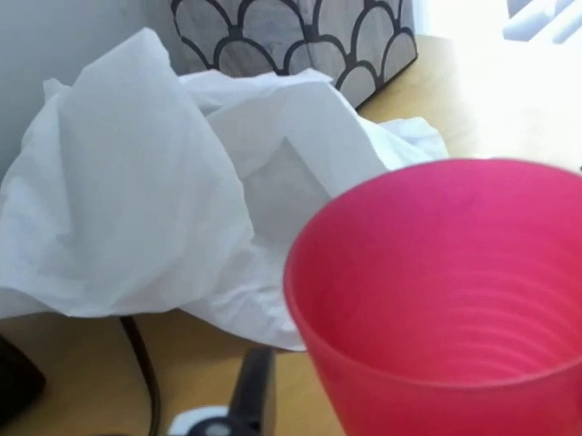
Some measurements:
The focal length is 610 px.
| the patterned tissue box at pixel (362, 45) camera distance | 14.5 inches |
